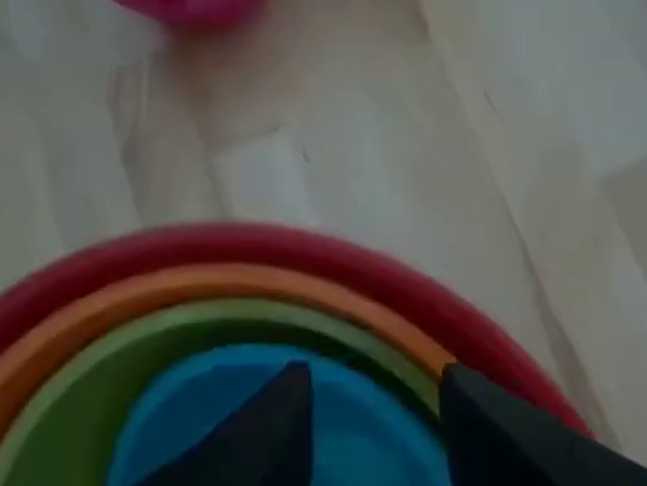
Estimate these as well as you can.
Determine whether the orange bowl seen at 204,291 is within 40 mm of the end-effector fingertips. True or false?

false

